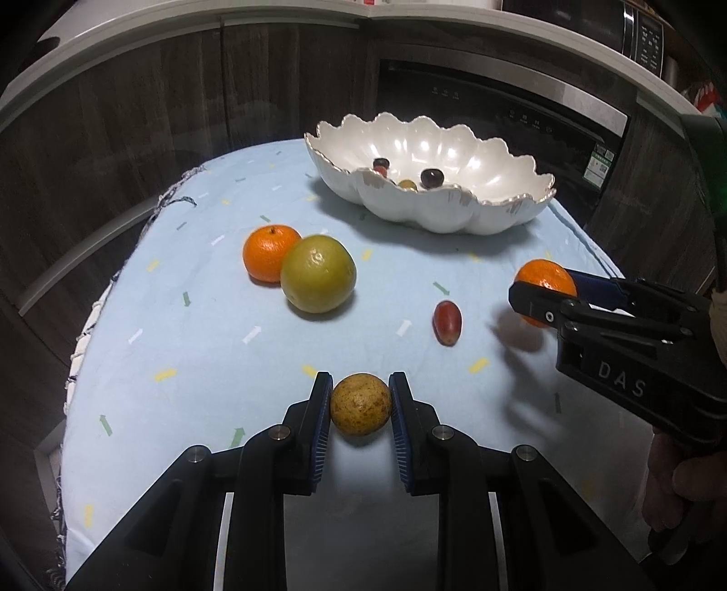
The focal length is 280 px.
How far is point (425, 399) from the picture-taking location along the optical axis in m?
0.147

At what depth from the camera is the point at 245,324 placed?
0.570ft

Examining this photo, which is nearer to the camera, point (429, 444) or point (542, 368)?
point (429, 444)

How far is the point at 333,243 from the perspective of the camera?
166 mm

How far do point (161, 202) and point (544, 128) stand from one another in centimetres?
65.7

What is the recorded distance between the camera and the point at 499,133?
0.445 m

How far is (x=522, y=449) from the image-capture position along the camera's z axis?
0.204ft

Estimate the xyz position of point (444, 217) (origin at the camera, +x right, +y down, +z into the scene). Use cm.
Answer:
(6.7, -7.3, 20.0)

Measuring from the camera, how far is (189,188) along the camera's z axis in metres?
0.297

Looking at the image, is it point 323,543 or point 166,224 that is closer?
point 323,543

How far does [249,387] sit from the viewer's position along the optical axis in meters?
0.145

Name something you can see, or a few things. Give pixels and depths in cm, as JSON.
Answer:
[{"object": "white scalloped bowl", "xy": [455, 214], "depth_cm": 19.6}, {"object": "red oblong grape", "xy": [448, 323], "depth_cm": 16.8}, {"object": "mandarin", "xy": [543, 277], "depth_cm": 13.7}, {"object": "larger green citrus fruit", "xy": [318, 273], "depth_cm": 15.6}, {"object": "table", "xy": [150, 409], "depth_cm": 12.6}, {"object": "small speckled yellow-brown fruit", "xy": [360, 405], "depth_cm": 10.1}]

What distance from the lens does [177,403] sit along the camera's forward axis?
5.21 inches

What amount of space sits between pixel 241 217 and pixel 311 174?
124mm

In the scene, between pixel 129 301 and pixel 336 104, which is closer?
pixel 129 301

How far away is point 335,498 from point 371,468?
23 mm

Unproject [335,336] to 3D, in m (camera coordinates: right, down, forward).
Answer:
(-0.013, 0.016, 0.172)

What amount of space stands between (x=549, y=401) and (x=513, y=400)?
30 millimetres
